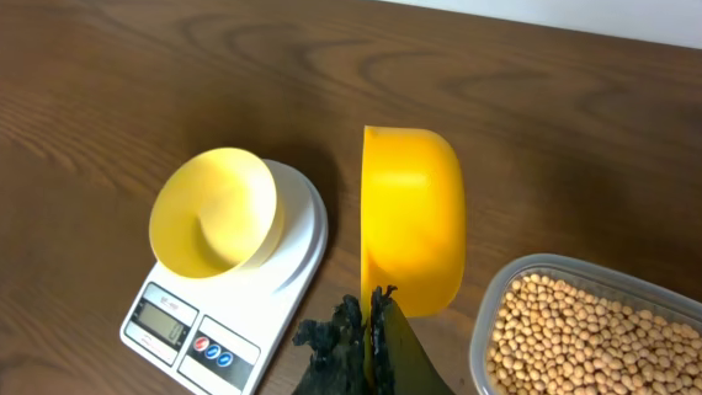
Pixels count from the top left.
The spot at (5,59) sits sixty-three centimetres from the camera.
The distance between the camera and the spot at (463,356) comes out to thirty-three centimetres.
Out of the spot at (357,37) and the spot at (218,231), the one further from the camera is the spot at (357,37).
